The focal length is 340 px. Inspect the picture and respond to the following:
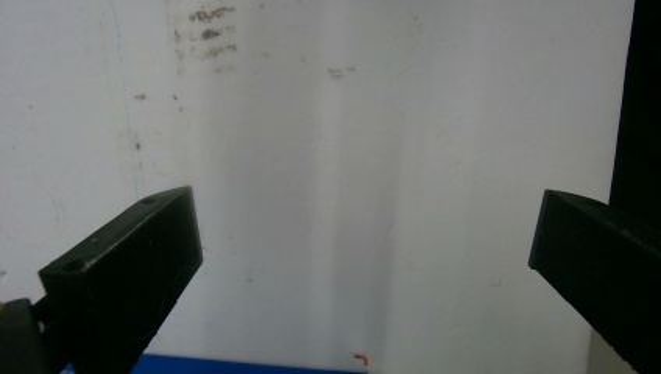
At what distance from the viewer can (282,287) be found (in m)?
0.23

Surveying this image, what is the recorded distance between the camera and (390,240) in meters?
0.22

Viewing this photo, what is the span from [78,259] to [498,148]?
0.20m

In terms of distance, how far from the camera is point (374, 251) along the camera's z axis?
0.22m

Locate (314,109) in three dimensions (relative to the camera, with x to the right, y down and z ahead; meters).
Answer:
(-0.010, -0.047, 0.207)

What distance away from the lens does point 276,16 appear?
0.20m

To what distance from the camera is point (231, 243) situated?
8.90 inches

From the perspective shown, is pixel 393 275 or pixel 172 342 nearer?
pixel 393 275

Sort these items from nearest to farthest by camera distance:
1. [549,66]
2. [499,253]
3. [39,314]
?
1. [39,314]
2. [549,66]
3. [499,253]

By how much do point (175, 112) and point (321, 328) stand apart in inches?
6.76

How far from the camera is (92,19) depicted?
211 millimetres

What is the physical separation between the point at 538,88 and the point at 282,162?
0.514 ft

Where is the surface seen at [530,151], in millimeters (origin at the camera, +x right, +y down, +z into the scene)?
(118, -21, 199)

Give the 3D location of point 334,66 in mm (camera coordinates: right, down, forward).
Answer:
(2, -72, 201)

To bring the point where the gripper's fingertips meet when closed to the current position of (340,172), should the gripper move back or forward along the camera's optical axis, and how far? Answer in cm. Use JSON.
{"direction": "forward", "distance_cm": 9.8}

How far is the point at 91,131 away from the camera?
0.22 meters

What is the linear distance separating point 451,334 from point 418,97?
0.15 meters

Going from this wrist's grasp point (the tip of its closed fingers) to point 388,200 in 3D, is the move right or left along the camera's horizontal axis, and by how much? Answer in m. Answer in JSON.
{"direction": "right", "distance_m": 0.027}

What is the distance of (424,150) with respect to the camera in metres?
0.20

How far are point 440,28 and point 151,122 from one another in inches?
7.34

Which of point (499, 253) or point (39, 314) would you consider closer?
point (39, 314)

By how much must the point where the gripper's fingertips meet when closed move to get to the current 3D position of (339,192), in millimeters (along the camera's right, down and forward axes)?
(-4, -4, 100)

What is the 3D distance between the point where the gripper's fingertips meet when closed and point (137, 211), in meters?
0.07

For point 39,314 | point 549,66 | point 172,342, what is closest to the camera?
point 39,314

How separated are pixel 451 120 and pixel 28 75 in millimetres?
273

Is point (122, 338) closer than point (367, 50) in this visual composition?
Yes

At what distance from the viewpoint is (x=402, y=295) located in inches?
8.70
